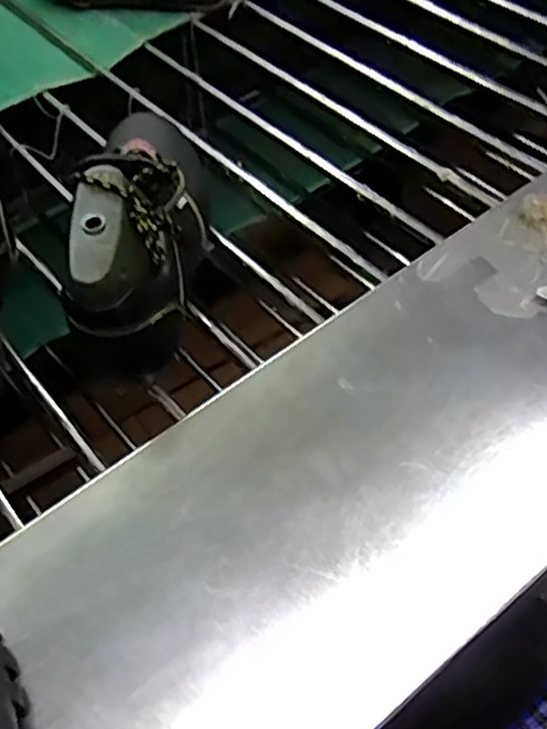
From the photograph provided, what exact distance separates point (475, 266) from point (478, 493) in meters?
0.201

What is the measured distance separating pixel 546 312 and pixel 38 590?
1.300ft

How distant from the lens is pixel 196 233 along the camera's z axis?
59.7 cm

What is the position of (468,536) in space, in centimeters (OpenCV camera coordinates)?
(11.6, 10.3, 40.0)

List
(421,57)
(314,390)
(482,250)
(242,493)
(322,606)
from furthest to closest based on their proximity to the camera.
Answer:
(421,57) > (482,250) > (314,390) > (242,493) > (322,606)

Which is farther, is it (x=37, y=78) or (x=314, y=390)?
(x=37, y=78)

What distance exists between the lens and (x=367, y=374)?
489 millimetres

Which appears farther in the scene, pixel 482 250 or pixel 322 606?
pixel 482 250

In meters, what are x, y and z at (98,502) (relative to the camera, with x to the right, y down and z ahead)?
(-0.112, 0.090, 0.437)

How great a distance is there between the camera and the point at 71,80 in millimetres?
829

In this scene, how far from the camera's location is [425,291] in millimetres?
539

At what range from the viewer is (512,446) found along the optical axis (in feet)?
1.432

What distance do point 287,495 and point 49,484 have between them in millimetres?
527

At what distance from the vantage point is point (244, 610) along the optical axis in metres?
0.381

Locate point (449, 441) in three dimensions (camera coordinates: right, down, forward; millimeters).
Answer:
(114, 52, 446)

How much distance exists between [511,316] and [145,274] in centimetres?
26.4

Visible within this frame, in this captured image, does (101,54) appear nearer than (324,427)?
No

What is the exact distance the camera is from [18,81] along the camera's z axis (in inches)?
32.94

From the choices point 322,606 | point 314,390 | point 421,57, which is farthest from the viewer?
point 421,57

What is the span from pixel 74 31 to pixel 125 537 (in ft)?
2.302

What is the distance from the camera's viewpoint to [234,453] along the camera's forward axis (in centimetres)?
45.3

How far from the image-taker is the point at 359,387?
0.483 m

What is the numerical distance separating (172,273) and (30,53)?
0.506 meters
